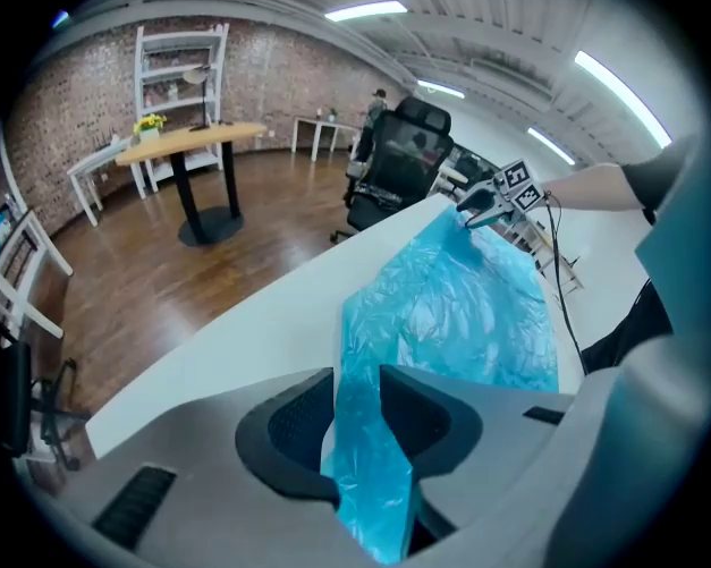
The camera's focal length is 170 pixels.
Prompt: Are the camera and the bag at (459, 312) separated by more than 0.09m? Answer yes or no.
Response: yes

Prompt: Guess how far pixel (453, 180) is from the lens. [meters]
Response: approximately 3.391m

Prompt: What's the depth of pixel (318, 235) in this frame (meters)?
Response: approximately 1.400m

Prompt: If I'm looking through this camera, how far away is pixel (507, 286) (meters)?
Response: approximately 0.262m

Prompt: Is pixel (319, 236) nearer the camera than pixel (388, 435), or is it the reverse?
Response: pixel (388, 435)

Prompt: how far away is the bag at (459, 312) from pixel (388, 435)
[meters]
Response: approximately 0.154m

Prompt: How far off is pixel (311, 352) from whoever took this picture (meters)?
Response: approximately 0.117m

